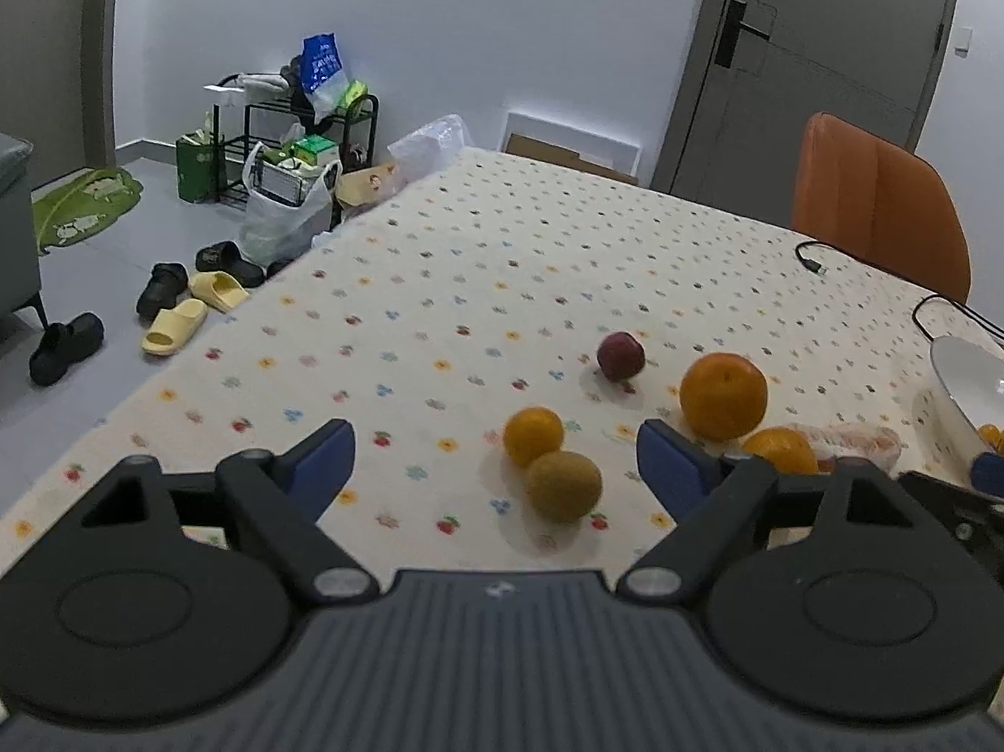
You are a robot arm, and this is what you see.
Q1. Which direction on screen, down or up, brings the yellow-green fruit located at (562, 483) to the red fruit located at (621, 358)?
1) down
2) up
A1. 2

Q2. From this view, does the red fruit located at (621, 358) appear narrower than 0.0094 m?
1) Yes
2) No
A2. 2

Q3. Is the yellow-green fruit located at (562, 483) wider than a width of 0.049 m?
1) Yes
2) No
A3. 2

